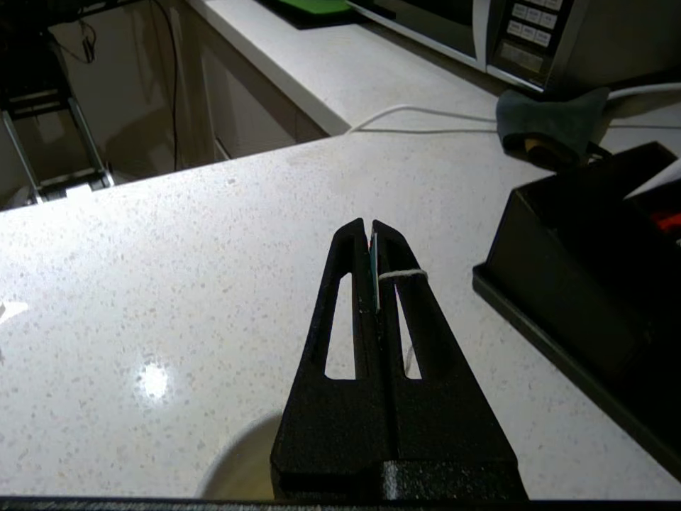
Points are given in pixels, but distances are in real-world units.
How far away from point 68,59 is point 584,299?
60.56 inches

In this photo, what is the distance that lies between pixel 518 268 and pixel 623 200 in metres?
0.09

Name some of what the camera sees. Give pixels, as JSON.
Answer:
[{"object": "white string", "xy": [403, 274]}]

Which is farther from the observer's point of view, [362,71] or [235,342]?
[362,71]

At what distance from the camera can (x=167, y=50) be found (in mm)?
1451

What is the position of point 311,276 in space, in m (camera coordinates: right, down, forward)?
(-0.023, 0.017, 0.367)

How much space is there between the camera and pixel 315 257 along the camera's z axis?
1.259 feet

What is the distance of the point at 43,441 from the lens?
257 mm

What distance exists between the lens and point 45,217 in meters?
0.41

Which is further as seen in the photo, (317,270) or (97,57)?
(97,57)

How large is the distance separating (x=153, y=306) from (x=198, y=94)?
1.13 metres

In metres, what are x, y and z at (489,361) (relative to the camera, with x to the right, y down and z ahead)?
(0.101, 0.072, 0.316)

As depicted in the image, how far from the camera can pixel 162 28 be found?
1409mm

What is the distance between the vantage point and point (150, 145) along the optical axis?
163.3cm

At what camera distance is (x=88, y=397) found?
27.9 cm

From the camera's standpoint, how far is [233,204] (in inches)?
17.06

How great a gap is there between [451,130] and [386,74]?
18.3 cm

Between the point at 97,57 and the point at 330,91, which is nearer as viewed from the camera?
the point at 330,91
